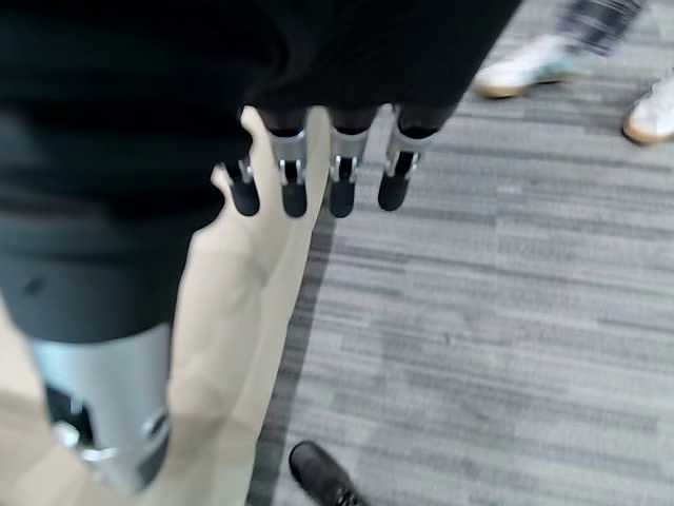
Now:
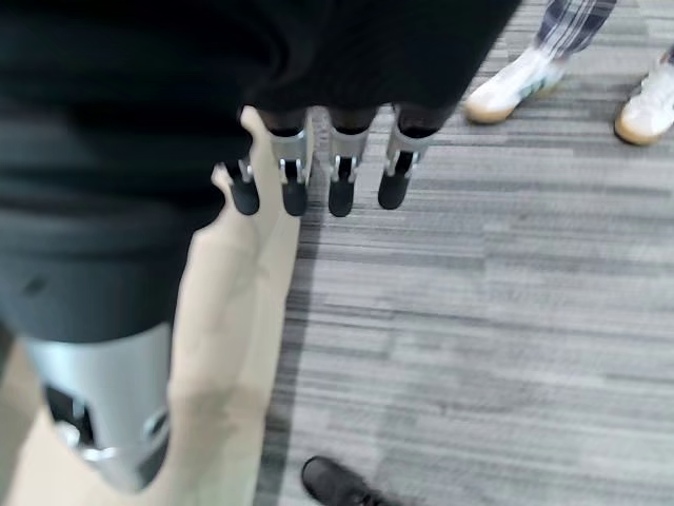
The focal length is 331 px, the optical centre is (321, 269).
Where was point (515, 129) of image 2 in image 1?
[531, 107]
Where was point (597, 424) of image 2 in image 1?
[590, 361]
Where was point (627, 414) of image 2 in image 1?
[618, 355]
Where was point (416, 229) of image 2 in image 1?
[434, 187]
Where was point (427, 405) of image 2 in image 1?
[433, 336]
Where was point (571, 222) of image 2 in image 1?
[577, 190]
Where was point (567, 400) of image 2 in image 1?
[563, 339]
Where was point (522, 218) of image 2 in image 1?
[533, 184]
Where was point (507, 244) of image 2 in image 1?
[517, 204]
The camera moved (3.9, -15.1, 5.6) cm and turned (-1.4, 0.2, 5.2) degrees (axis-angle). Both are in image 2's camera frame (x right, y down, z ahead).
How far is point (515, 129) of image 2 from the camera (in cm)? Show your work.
Match in image 1: (531, 107)
Lens distortion: small
Without the rotation = (531, 107) rotated by (1.4, -0.2, -5.2) degrees = (516, 79)
Shift in y = 79 - 129 = -50 px
Pixels from centre = 79 - 269 = -190 px
Depth = (focal length * move down - pixels from centre * move ahead) / shift = (331 * (-15.1) - (-190) * 5.6) / (-50) = (-4998.1 - (-1064)) / (-50) = -3934.1 / (-50) = 78.7 cm
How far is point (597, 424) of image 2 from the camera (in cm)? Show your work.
Match in image 1: (590, 361)
Lens distortion: small
Without the rotation = (590, 361) rotated by (1.4, -0.2, -5.2) degrees = (593, 328)
Shift in y = 328 - 424 = -96 px
Pixels from centre = 328 - 269 = 59 px
Depth = (focal length * move down - pixels from centre * move ahead) / shift = (331 * (-15.1) - 59 * 5.6) / (-96) = (-4998.1 - 330.4) / (-96) = -5328.5 / (-96) = 55.5 cm
